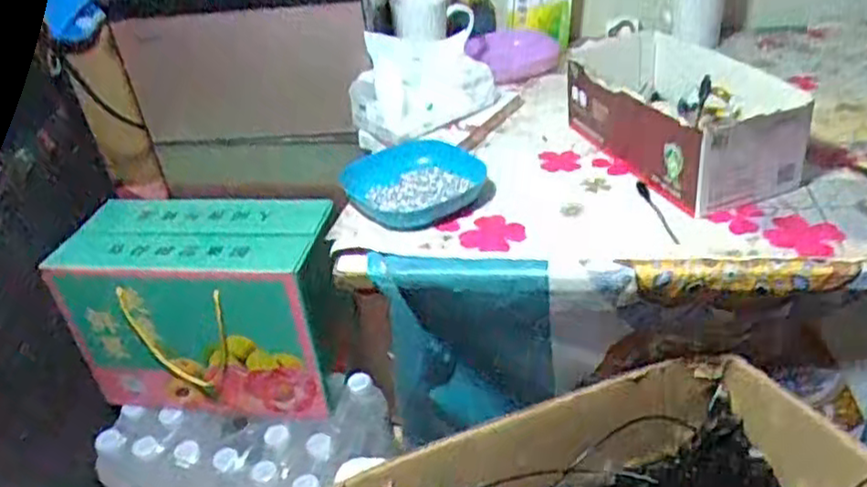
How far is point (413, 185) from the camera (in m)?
0.743
